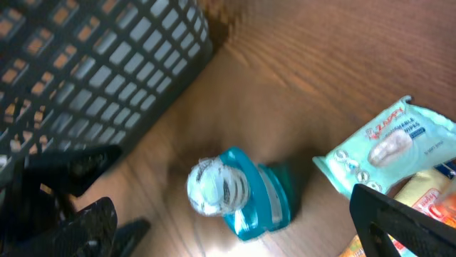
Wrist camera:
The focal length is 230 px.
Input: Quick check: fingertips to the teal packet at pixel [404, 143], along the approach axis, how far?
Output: ~12.7 centimetres
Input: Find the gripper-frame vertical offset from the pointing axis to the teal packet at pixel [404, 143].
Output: down 3.6 centimetres
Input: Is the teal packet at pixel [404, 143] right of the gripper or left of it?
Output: right
